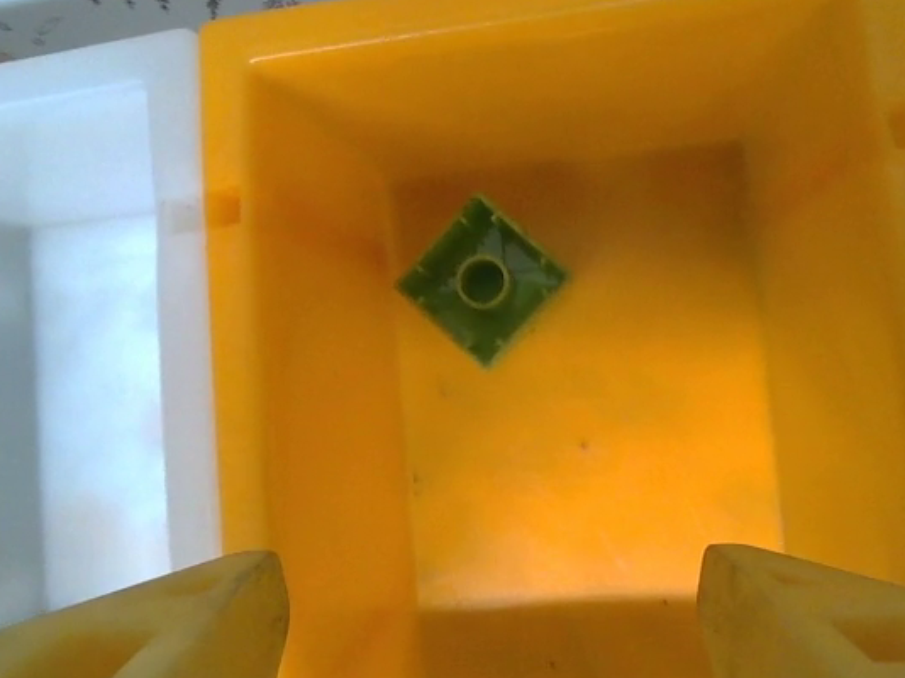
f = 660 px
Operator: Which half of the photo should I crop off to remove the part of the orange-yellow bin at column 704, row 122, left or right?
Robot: right
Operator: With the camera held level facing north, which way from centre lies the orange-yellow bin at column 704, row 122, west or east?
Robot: east
